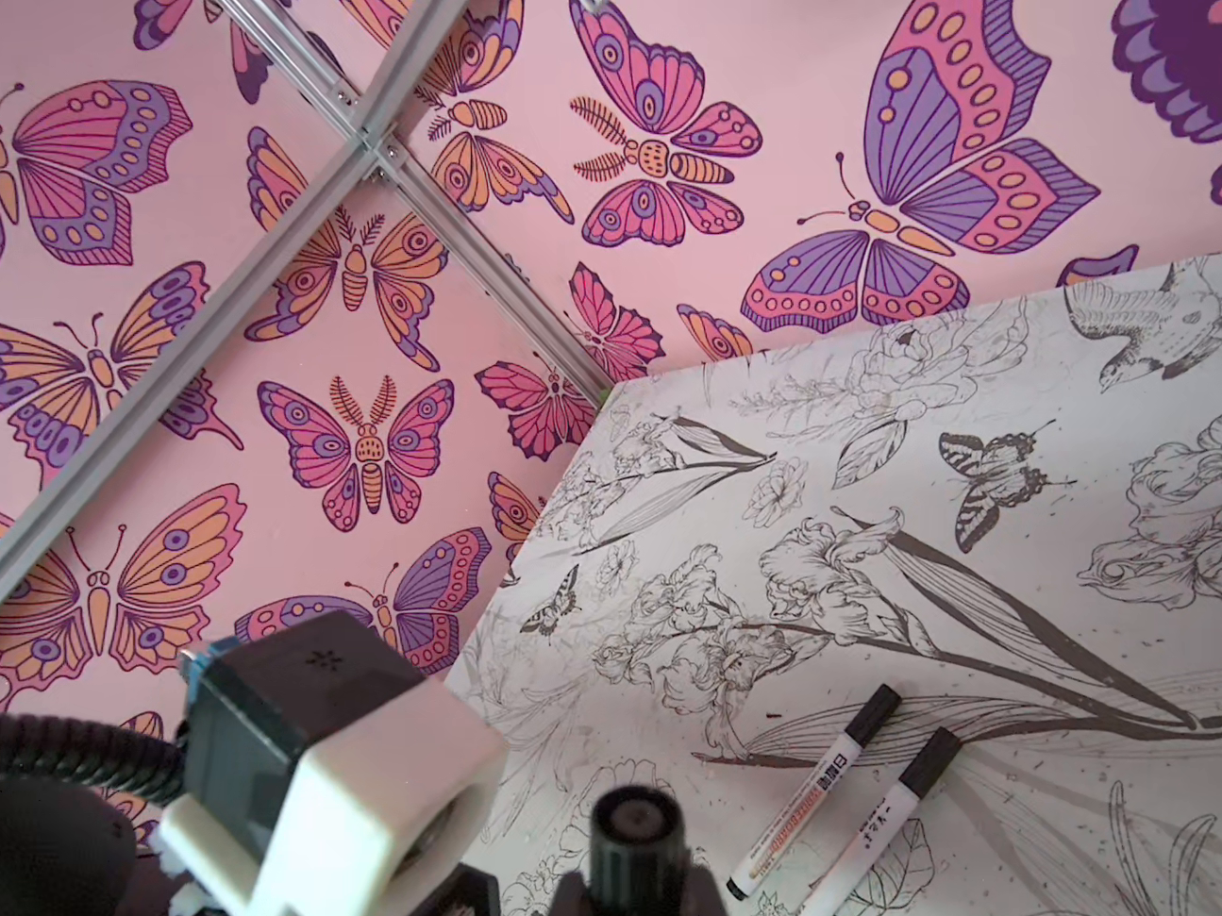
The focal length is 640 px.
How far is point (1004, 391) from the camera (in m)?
0.42
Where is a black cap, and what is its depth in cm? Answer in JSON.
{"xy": [926, 766], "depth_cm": 31.8}
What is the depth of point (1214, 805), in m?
0.25
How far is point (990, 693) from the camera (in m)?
0.33
